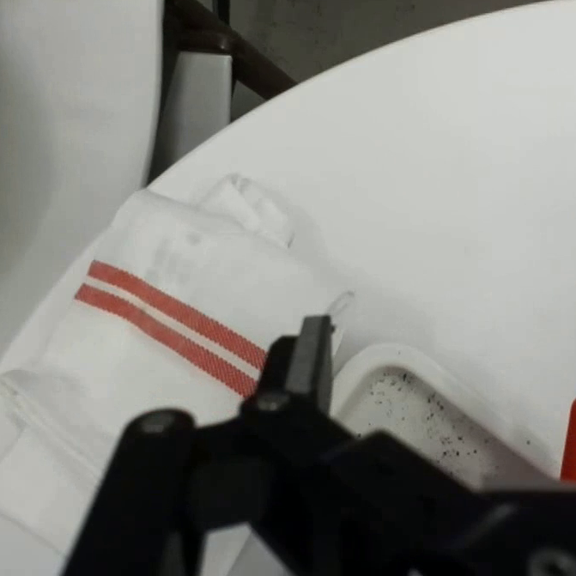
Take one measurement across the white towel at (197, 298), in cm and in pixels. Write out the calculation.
Physical span ≈ 17.2 cm
Edge pixels: (23, 430), (292, 228)
Apparent span = √((292 - 23)² + (430 - 228)²) = 336 px
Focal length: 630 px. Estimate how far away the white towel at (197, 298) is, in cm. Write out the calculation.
Depth = focal length × physical span / apparent span = 630 × 17.2 / 336 = 32.2 cm
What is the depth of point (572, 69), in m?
0.347
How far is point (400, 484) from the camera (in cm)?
8.7
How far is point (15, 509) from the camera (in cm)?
32.3
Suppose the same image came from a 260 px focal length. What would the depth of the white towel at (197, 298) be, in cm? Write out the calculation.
Depth = focal length × physical span / apparent span = 260 × 17.2 / 336 = 13.3 cm
